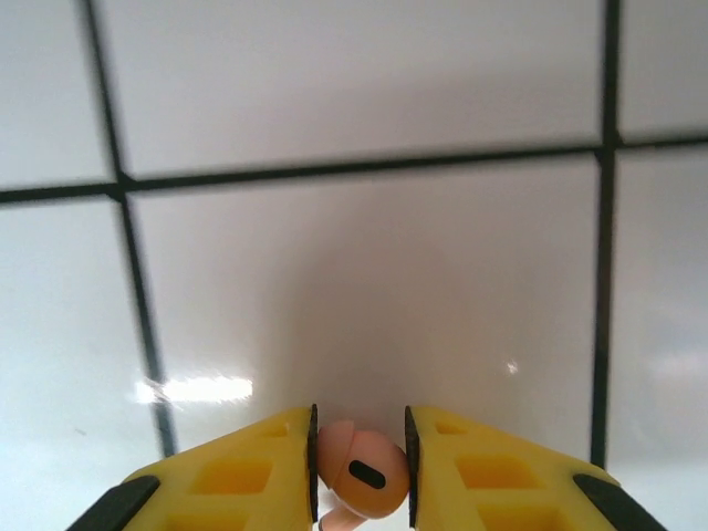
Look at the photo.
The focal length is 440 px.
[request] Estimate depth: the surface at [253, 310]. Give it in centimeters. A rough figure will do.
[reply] Its depth is about 9 centimeters.
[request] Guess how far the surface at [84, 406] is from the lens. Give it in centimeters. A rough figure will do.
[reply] It's 10 centimeters away.
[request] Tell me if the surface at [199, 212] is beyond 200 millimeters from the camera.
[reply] No.
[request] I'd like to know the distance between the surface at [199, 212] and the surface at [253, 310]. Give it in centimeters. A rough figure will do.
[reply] Just about 2 centimeters.
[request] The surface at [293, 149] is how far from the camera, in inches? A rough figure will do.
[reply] Looks like 3 inches.
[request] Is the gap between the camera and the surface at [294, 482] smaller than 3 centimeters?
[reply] No.
